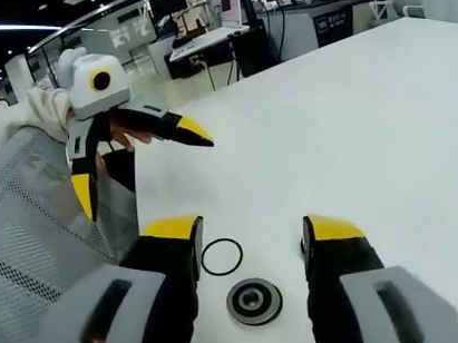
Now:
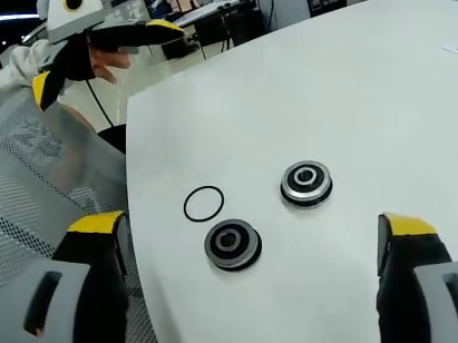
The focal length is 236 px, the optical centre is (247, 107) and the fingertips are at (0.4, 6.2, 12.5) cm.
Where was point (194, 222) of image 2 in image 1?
[213, 275]
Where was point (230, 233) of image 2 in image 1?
[252, 292]
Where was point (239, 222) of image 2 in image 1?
[260, 281]
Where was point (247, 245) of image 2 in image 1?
[270, 304]
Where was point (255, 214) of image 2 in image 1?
[275, 268]
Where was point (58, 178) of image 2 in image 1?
[69, 218]
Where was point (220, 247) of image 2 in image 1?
[242, 306]
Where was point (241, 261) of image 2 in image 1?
[264, 318]
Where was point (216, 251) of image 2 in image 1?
[239, 308]
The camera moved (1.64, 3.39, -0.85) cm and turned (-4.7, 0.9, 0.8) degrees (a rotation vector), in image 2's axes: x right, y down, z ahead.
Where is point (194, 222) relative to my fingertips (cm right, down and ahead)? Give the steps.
Same point in image 1: (213, 275)
Lens distortion: too large to triangulate
Depth by eye ≈ 19.6 cm
Right of the camera ≈ -4.9 cm
Down from the camera ≈ 10.6 cm
Offset = (right, down, depth) - fingertips = (-4.9, 10.6, 19.6) - (0.4, 6.2, 12.5) = (-5.3, 4.4, 7.1) cm
If I closed now, would that point be between the fingertips? no
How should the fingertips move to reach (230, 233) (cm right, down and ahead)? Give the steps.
Same point in image 1: (252, 292)
Lens distortion: too large to triangulate
Depth by eye ≈ 15.8 cm
Right of the camera ≈ -1.3 cm
Down from the camera ≈ 9.4 cm
Offset = (right, down, depth) - fingertips = (-1.3, 9.4, 15.8) - (0.4, 6.2, 12.5) = (-1.7, 3.2, 3.3) cm
If I closed now, would that point be between the fingertips? no
